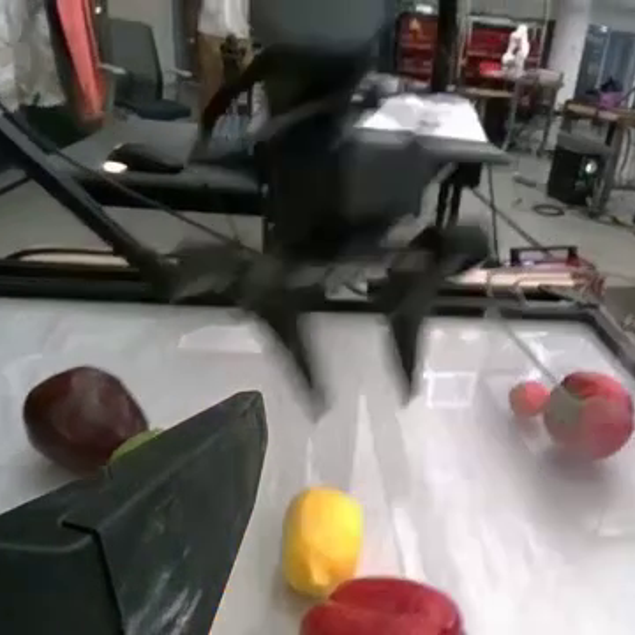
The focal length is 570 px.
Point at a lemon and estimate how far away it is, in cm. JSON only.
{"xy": [321, 537], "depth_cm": 32.5}
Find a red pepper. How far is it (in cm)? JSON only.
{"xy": [378, 605], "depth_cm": 27.1}
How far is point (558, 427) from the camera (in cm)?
45.5
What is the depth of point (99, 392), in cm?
39.5
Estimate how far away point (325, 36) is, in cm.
26.1
